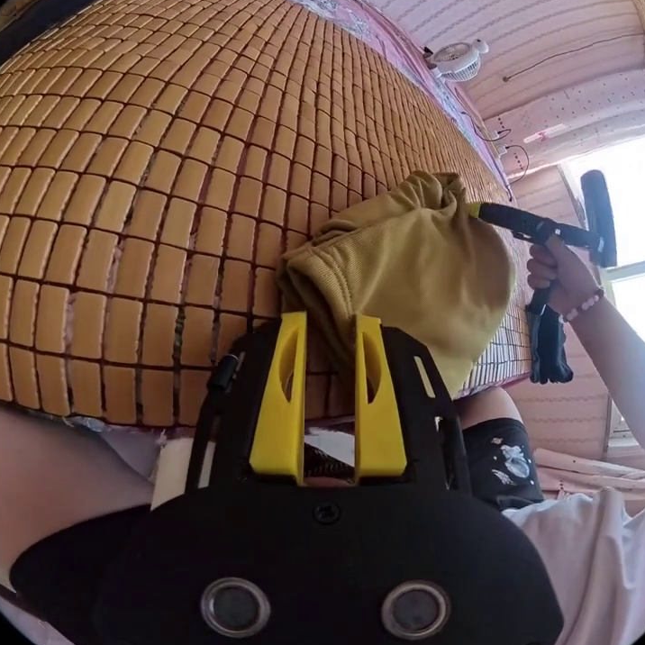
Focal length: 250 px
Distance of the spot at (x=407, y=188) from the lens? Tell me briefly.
It's about 223 millimetres away.
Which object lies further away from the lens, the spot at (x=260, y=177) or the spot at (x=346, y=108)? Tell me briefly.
The spot at (x=346, y=108) is more distant.
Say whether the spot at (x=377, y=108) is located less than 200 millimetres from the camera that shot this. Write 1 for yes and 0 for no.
0
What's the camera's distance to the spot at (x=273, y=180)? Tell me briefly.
Maybe 196 millimetres.
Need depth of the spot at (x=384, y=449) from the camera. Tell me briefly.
Around 64 millimetres.
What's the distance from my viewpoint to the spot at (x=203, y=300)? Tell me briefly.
Around 155 millimetres.
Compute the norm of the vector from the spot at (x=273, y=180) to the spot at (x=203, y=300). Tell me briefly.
approx 121 millimetres
